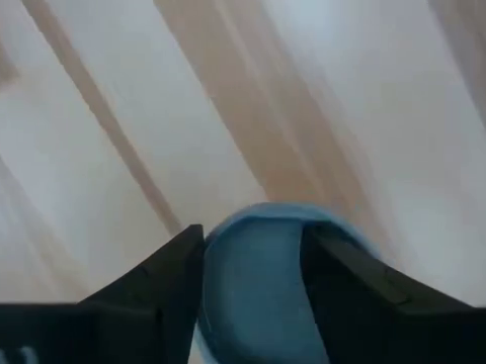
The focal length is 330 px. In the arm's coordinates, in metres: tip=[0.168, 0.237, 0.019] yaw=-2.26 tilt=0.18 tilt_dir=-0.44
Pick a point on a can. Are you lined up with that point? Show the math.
Can: at (263, 273)
Going straight down, the gripper lands at: (253, 240)
Gap right in the picture ≈ 0.003 m
Gap up in the picture ≈ -0.010 m
Picture right, in the arm's axes = (cos(yaw), sin(yaw)) = (cos(-2.26), sin(-2.26)) = (-0.636, -0.772)
Picture up, in the arm's axes = (-sin(yaw), cos(yaw)) = (0.772, -0.636)
Move = gap right × picture right + gap up × picture up = 0.003 × (-0.636, -0.772) + (-0.010) × (0.772, -0.636) = (-0.010, 0.004) m
Goal = tip + move = (0.168, 0.237) + (-0.010, 0.004) = (0.158, 0.241) m
Length of the move = √((-0.010)² + 0.004²) = 0.011 m
Lined up (within 0.02 m)? 0.011 < 0.02, so yes
